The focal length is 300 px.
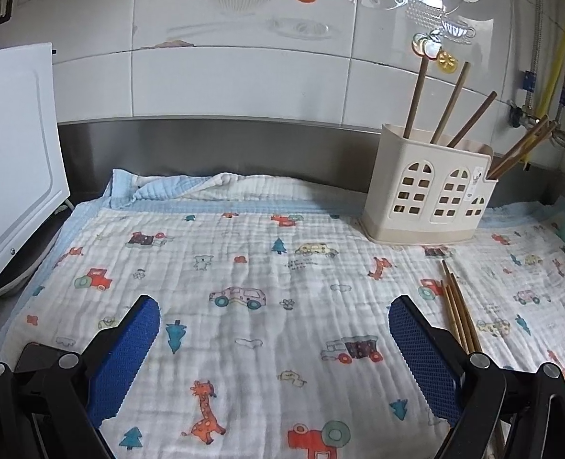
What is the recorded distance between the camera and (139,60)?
34.6 cm

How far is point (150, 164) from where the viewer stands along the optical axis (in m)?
0.416

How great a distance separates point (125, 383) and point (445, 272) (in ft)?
1.172

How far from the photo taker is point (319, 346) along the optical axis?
234 millimetres

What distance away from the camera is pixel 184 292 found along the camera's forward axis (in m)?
0.267

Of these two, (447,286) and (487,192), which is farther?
(487,192)

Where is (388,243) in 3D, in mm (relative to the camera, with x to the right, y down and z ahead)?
(139, 19, 370)

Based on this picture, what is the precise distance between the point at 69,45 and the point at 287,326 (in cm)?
50.9

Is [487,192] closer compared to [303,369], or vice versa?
[303,369]

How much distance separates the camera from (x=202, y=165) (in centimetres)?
42.6

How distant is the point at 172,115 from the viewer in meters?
0.401

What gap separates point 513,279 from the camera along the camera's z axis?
31.9 cm

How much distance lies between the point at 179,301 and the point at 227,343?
6.5 cm

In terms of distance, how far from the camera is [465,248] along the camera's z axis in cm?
37.7

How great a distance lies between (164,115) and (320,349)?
384mm

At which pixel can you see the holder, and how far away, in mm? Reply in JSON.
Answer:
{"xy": [428, 189], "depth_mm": 328}

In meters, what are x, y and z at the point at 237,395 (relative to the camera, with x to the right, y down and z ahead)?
(-0.032, 0.121, 0.189)
